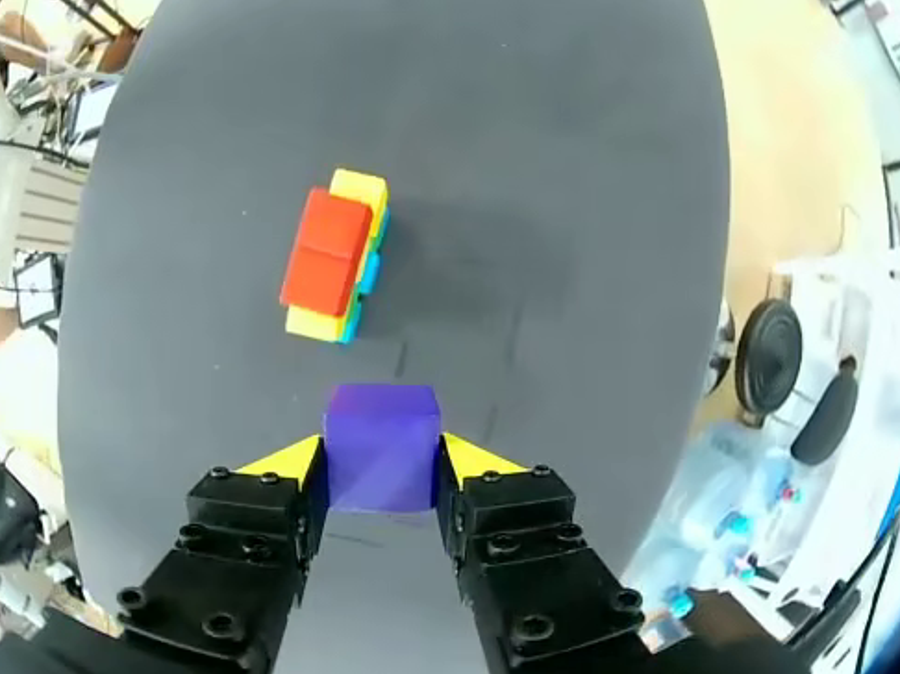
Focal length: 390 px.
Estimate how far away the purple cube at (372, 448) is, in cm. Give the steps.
Real size ≈ 2.7 cm
Edge pixels: (326, 448), (436, 448)
Size in the image = 436 - 326 = 110 px
Depth = focal length × real size / size in the image = 390 × 2.7 / 110 = 9.6 cm
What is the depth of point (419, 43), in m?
0.300
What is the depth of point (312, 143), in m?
0.308
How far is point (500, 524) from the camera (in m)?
0.066
